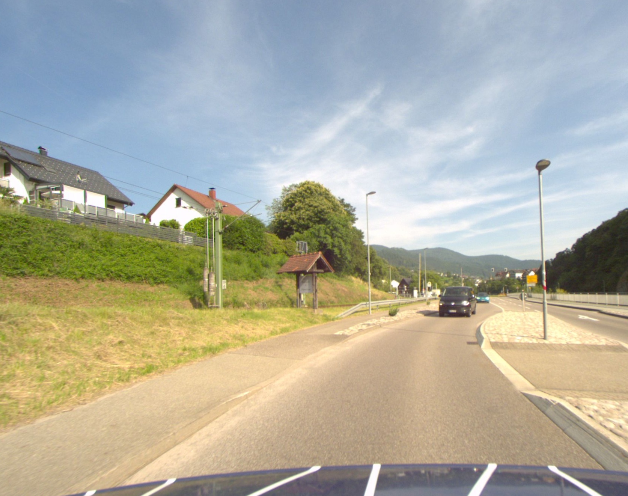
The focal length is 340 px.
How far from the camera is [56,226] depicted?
25884 millimetres

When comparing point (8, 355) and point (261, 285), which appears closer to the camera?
point (8, 355)

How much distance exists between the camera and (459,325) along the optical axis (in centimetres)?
1482

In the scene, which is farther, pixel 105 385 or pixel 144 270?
pixel 144 270

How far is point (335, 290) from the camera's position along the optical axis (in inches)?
1819

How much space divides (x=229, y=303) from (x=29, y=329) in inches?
866

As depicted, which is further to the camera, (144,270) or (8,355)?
(144,270)

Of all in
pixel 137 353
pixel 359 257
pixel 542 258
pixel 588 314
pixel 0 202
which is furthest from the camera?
pixel 359 257

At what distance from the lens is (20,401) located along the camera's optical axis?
4.90m

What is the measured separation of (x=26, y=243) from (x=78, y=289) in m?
3.81

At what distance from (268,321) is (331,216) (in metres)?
44.2

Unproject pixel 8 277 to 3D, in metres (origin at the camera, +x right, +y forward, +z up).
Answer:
(-15.05, 20.55, -1.72)

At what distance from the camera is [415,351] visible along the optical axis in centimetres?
879

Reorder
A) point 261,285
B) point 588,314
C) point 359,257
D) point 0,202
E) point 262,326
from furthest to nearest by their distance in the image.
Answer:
point 359,257, point 261,285, point 0,202, point 588,314, point 262,326

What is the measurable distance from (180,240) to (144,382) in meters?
32.2

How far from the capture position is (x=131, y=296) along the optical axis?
2397cm

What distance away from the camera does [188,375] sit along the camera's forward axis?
683 cm

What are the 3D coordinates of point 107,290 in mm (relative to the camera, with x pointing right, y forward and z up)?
(-12101, 23347, -2747)

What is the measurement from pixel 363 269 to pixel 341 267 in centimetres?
849

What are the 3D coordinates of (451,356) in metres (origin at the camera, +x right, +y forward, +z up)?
(3.54, 8.01, -2.74)

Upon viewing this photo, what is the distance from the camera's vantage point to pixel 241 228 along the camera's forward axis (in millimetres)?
41833

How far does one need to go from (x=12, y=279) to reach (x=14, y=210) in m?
6.88

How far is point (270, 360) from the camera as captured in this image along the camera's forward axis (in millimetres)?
8161
